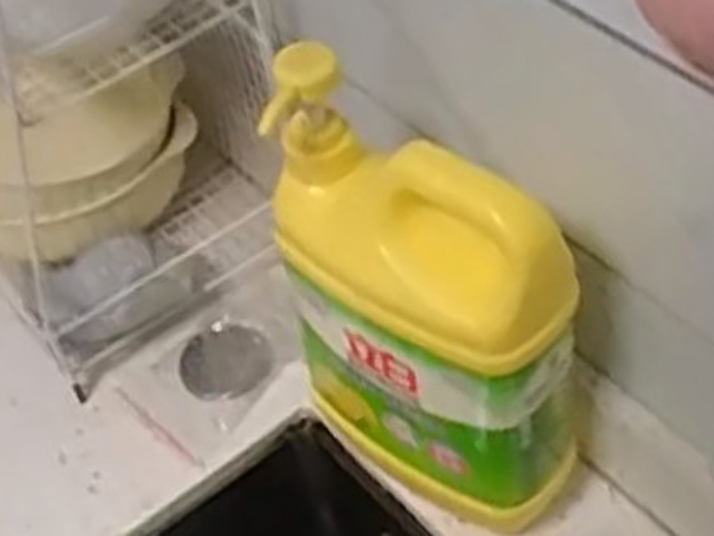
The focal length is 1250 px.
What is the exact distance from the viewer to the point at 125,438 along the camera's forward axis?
2.370ft

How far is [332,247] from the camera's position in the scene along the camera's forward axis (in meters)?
0.560

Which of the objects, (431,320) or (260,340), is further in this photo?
(260,340)

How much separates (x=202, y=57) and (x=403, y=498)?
30.0 centimetres

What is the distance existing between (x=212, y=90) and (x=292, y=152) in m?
0.251

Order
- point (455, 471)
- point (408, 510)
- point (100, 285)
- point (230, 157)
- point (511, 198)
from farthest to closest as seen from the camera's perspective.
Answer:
point (230, 157)
point (100, 285)
point (408, 510)
point (455, 471)
point (511, 198)

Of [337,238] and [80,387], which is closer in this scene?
[337,238]

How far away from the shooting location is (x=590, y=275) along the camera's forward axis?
617 millimetres

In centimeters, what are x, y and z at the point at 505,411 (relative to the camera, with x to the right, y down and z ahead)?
(6.6, 6.4, 55.4)

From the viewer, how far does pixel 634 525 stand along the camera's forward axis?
0.645m

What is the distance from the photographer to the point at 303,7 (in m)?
0.674

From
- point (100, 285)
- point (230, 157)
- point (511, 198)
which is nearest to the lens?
point (511, 198)

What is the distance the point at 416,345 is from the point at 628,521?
179mm

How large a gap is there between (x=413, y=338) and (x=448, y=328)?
22mm

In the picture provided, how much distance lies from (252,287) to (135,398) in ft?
0.358

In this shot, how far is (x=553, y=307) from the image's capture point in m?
0.527

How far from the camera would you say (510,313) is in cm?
52.2

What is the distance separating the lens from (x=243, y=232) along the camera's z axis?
0.769 m

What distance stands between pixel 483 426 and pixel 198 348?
0.225 m

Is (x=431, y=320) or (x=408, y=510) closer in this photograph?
(x=431, y=320)

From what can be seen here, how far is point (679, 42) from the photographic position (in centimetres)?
42.9

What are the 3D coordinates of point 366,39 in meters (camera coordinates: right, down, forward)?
(0.006, -0.124, 0.678)

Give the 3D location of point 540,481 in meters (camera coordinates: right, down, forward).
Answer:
(0.089, 0.104, 0.603)
